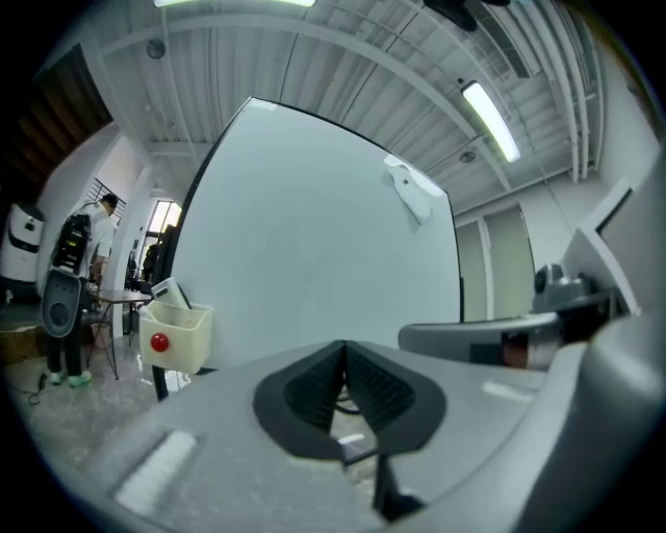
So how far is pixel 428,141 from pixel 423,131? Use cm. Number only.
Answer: 15
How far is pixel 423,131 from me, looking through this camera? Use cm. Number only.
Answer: 123
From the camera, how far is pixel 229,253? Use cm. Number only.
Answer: 28
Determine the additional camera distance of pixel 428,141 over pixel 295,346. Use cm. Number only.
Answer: 102
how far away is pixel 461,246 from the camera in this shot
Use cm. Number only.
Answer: 250
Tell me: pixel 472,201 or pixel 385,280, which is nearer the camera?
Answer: pixel 385,280
